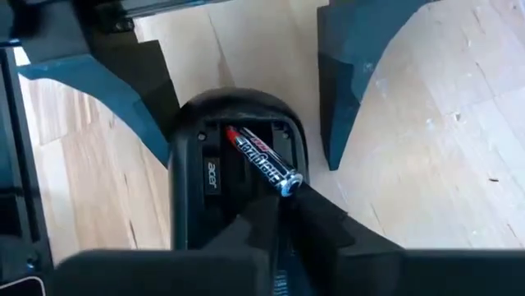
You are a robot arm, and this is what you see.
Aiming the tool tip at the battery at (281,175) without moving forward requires 4 mm to the left and 15 mm up.
